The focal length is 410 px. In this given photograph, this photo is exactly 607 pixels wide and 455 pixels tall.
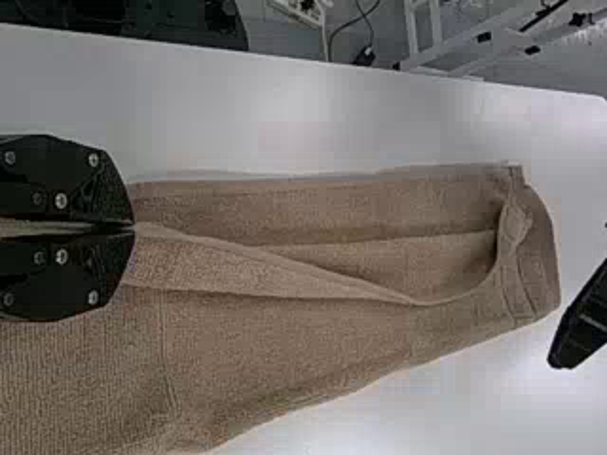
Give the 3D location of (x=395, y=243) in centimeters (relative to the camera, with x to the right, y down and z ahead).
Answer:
(7.4, 1.3, 34.0)

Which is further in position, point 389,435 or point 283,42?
point 283,42

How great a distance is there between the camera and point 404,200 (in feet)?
1.166

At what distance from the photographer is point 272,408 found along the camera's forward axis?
259mm

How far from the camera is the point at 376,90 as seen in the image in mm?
359

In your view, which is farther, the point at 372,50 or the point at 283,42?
the point at 372,50

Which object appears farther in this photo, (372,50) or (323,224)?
(372,50)

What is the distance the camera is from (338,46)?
4.729 ft

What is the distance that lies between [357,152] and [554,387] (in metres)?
0.378

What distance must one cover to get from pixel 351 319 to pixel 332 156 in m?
0.125

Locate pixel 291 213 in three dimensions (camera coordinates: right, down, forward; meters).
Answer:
(-0.009, -0.010, 0.290)

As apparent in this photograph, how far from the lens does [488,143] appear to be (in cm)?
44.8

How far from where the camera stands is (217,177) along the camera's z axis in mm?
267

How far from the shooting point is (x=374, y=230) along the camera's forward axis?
334 millimetres

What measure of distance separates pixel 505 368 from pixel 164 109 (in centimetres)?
41.2

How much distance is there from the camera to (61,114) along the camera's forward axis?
0.713ft

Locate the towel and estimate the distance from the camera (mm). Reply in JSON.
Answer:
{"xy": [291, 332], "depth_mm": 277}

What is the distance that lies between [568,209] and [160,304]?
517 millimetres
